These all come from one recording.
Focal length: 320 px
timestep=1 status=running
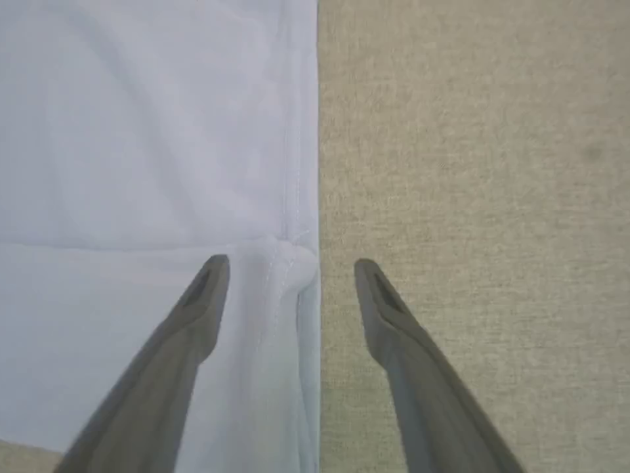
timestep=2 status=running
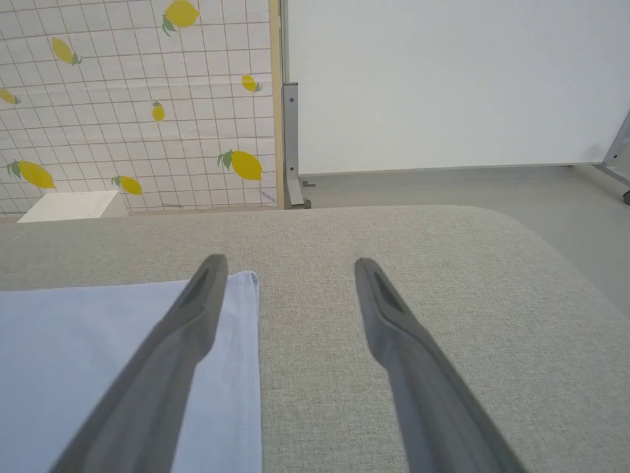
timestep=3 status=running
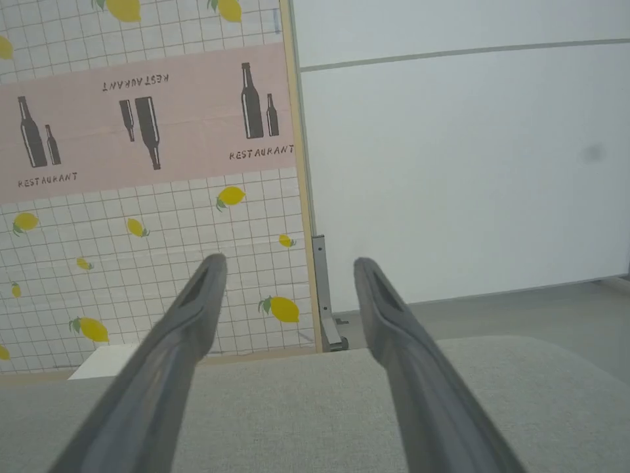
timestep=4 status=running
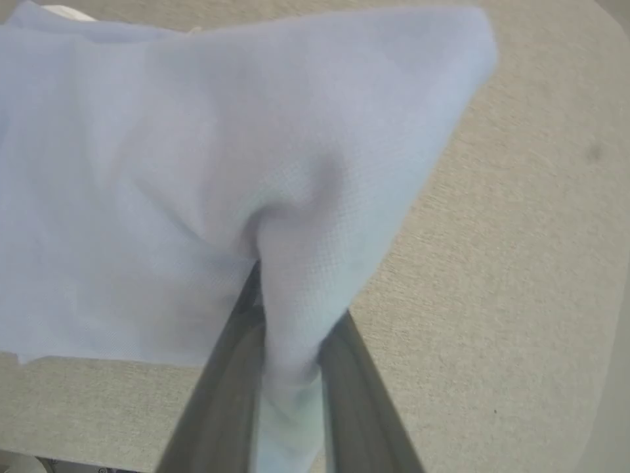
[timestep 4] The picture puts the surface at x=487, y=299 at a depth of 25.5 centimetres.
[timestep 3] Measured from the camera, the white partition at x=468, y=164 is 101.2 centimetres away.
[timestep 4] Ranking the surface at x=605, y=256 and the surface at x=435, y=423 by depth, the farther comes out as the surface at x=605, y=256.
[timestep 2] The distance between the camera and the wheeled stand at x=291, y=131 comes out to 92.4 centimetres.
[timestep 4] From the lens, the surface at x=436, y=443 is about 24.7 centimetres away.
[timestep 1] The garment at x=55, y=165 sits 15.5 centimetres from the camera.
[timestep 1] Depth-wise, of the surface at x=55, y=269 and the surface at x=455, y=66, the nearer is the surface at x=55, y=269.
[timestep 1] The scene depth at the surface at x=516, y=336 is 14.5 centimetres.
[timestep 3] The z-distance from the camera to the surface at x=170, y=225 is 81.0 centimetres.
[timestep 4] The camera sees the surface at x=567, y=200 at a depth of 28.2 centimetres.
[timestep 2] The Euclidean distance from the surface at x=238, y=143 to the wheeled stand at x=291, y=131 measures 20.5 centimetres.
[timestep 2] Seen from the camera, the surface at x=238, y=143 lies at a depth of 77.5 centimetres.
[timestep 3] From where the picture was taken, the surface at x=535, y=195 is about 105.5 centimetres away.
